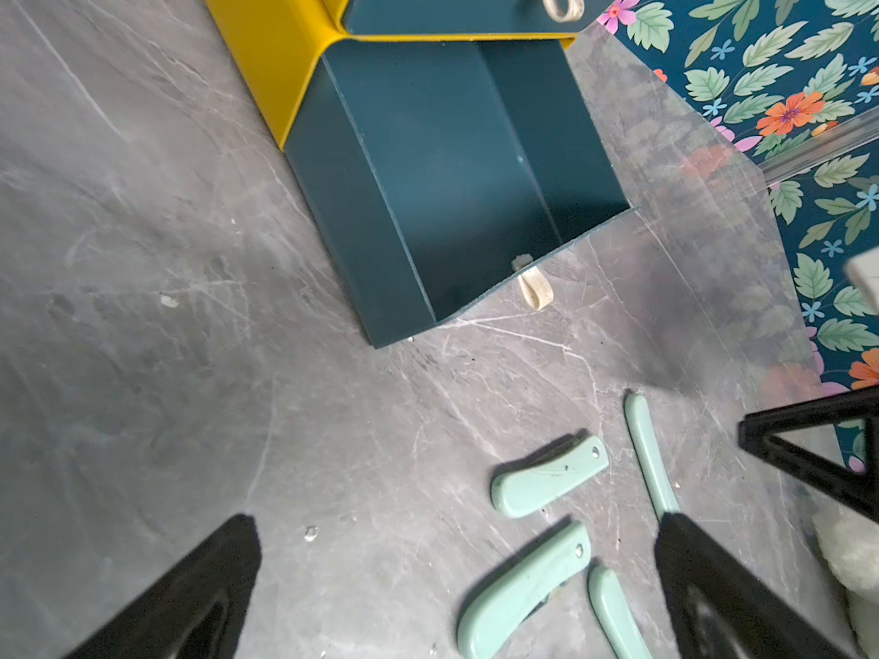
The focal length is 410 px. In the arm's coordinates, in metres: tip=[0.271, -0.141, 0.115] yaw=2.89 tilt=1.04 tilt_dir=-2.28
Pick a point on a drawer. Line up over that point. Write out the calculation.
Drawer: at (446, 156)
Going straight down, the gripper lands at: (318, 518)
Error right in the image ≈ 0.051 m
Error up in the image ≈ 0.196 m
Image right, in the arm's axes = (cos(yaw), sin(yaw)) = (cos(2.89), sin(2.89)) = (-0.969, 0.249)
Image up, in the arm's axes = (-sin(yaw), cos(yaw)) = (-0.249, -0.969)
Move = error right * image right + error up * image up = 0.051 * (-0.969, 0.249) + 0.196 * (-0.249, -0.969) = (-0.098, -0.177) m
Goal = tip + move = (0.271, -0.141) + (-0.098, -0.177) = (0.173, -0.318) m
Distance to move = sqrt((-0.098)^2 + (-0.177)^2) = 0.202 m
Lined up before moving (within 0.02 m)? 0.202 >= 0.02, so no
